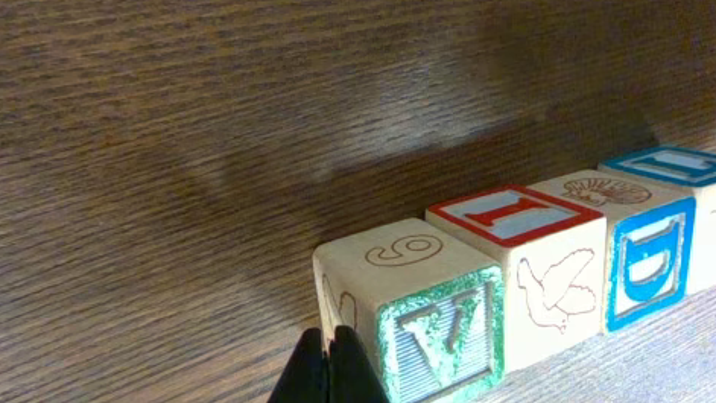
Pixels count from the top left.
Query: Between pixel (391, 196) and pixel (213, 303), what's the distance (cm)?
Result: Roughly 4.8 centimeters
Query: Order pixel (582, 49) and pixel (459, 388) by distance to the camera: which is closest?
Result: Pixel (459, 388)
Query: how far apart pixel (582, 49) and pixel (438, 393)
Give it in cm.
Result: Roughly 9.9 centimeters
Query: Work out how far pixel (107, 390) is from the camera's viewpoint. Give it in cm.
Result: Roughly 10.2 centimeters
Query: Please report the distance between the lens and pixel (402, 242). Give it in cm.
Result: Roughly 11.3 centimeters
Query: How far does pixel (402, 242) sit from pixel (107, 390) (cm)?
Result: Roughly 7.0 centimeters
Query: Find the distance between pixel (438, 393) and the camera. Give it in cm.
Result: Roughly 10.1 centimeters
